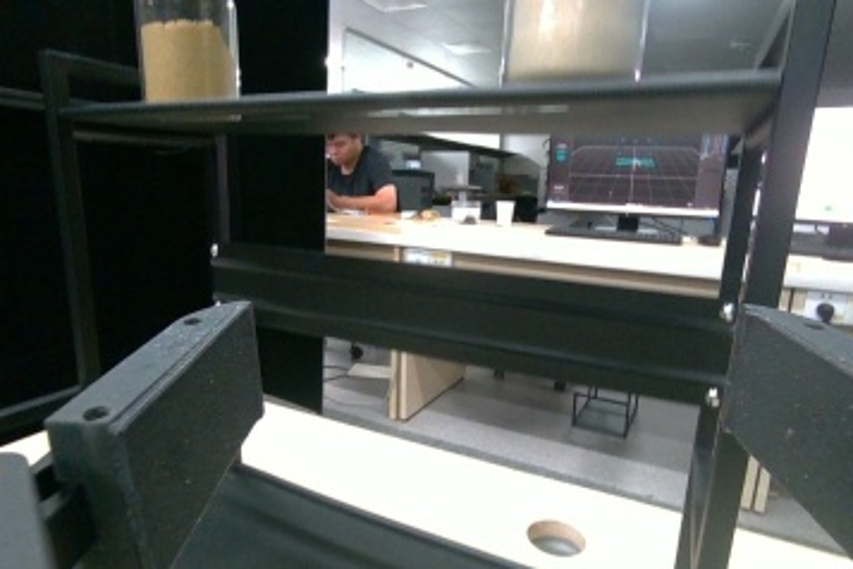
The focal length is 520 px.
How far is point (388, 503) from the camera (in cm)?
42.7
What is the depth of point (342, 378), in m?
2.728
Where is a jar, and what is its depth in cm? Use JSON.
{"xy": [187, 46], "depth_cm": 30.1}
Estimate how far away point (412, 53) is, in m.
5.172
